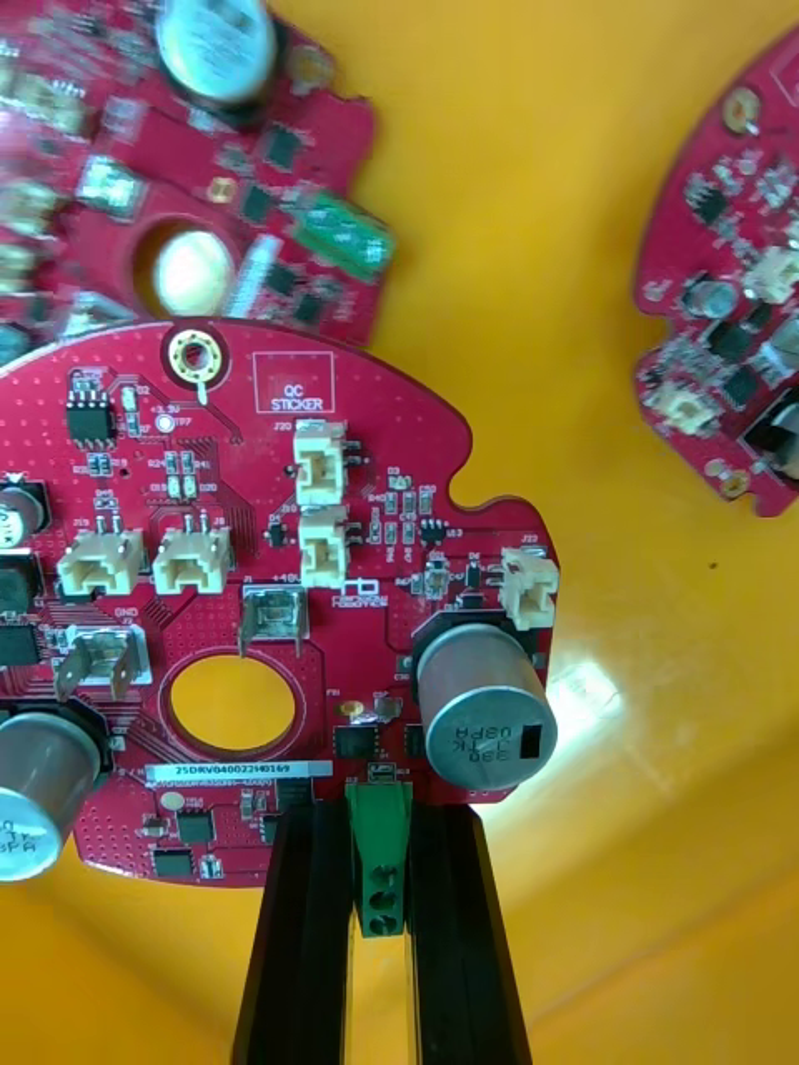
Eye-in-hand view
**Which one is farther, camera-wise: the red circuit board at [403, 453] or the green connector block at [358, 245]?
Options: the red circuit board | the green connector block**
the green connector block

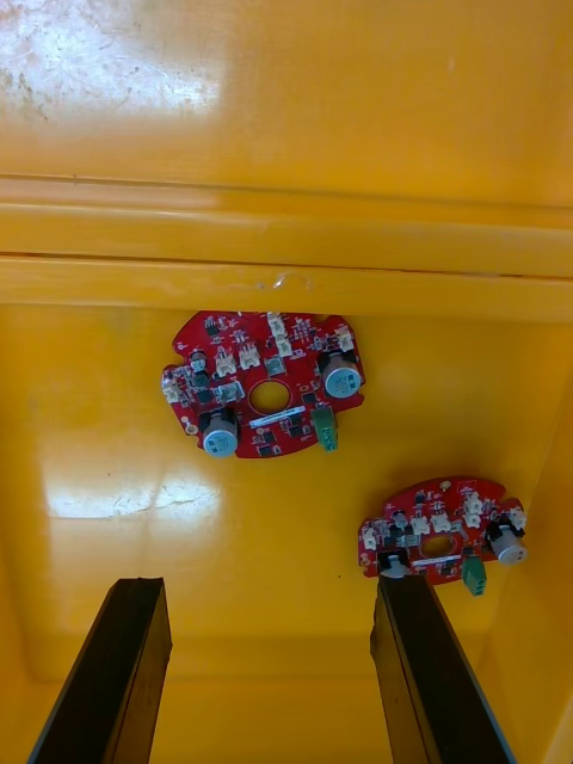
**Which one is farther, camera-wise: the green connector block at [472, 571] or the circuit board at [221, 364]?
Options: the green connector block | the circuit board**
the green connector block

